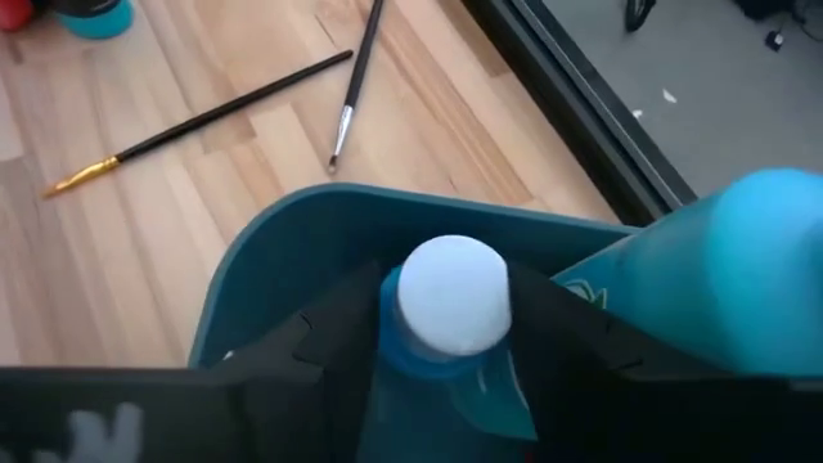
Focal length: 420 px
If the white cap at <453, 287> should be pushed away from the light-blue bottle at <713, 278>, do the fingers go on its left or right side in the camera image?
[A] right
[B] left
A
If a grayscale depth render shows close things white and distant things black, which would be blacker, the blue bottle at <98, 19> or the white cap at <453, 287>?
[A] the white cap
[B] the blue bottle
B
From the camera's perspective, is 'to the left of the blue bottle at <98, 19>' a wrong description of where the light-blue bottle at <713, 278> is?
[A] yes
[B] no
A
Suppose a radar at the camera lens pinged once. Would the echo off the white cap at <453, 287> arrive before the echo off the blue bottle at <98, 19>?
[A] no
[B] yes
B
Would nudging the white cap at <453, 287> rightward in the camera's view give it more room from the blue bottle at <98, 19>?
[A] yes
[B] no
A
